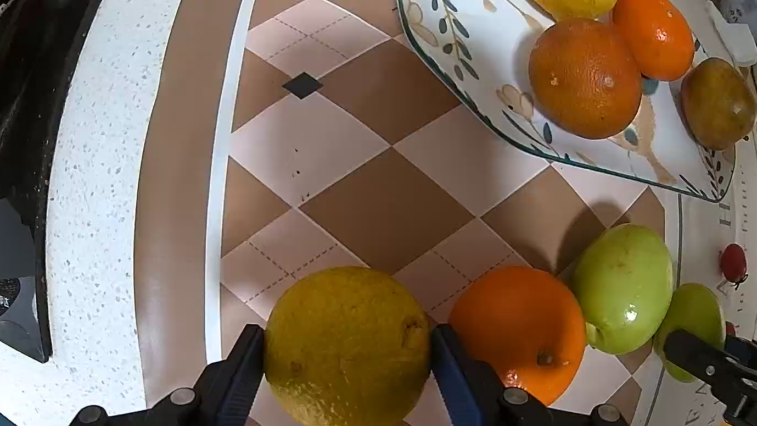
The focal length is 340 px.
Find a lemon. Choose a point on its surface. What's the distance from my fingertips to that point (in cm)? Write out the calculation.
Where the fingertips would meet: pixel (346, 328), depth ≈ 13.1 cm
Lemon: pixel (348, 350), depth ≈ 9.0 cm
Ahead = object depth - fingertip depth = 9.0 - 13.1 = -4.1 cm
Right of the fingertips ≈ 0.1 cm
Down from the fingertips ≈ -0.4 cm
Straight-line distance = sqrt(ahead^2 + right^2 + down^2) = sqrt((-4.1)^2 + 0.1^2 + (-0.4)^2) = 4.1 cm
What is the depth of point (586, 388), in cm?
14.5
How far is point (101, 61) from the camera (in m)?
0.15
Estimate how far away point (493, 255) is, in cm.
14.7
